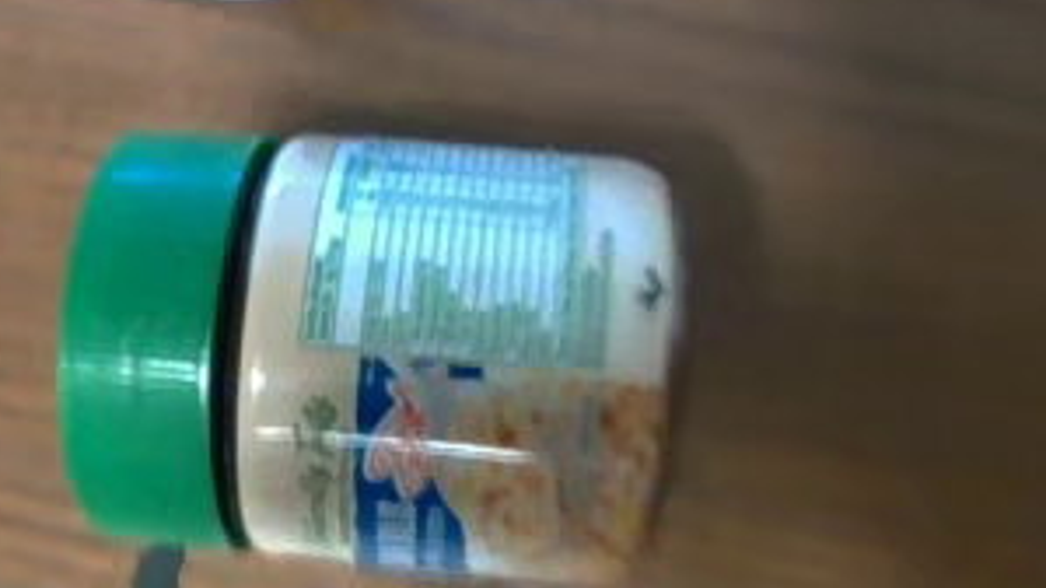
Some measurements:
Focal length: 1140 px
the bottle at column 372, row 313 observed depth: 6.0 inches
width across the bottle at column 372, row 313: 3.2 inches
